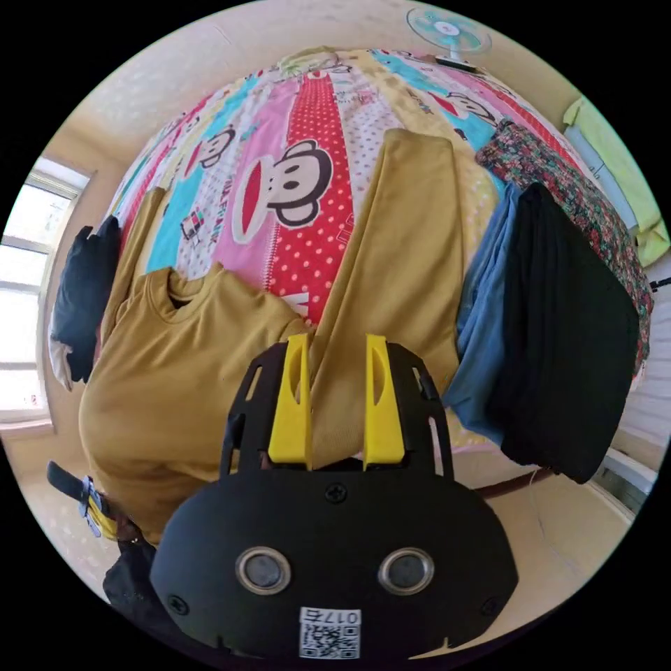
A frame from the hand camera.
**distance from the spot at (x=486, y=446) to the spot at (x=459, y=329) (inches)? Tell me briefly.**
roughly 5.8 inches

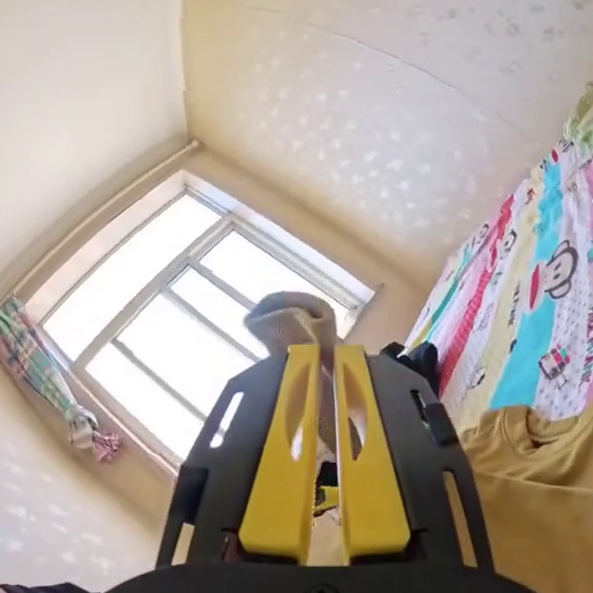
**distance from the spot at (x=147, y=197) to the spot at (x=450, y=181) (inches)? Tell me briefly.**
roughly 90.0 inches

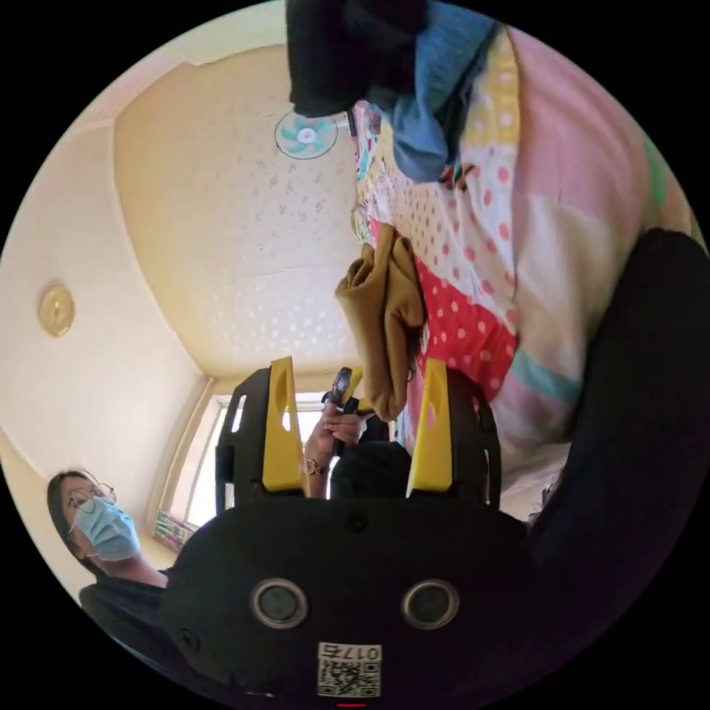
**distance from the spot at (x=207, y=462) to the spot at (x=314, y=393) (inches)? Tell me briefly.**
roughly 66.5 inches

